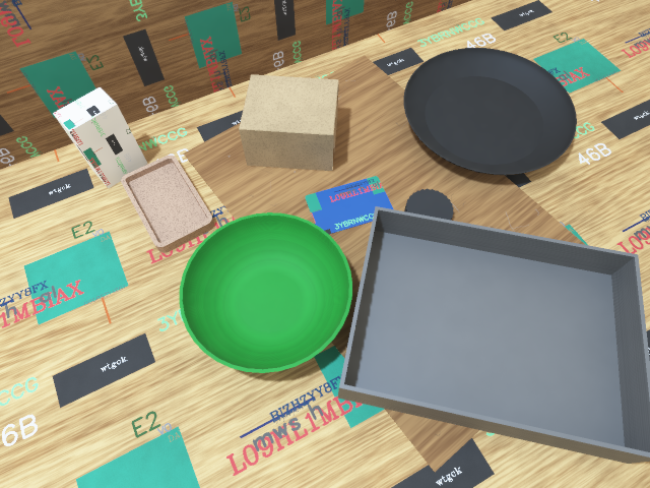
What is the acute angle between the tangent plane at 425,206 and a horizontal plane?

0°

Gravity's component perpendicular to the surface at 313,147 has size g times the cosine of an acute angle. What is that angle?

90°

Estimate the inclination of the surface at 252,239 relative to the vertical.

42°

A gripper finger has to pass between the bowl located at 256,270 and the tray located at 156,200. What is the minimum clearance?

4 cm

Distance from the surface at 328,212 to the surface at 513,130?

24 cm

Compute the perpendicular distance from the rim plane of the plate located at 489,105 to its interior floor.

2 cm

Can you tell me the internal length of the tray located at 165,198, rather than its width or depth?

10 cm

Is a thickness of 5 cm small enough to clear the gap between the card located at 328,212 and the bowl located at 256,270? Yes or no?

No

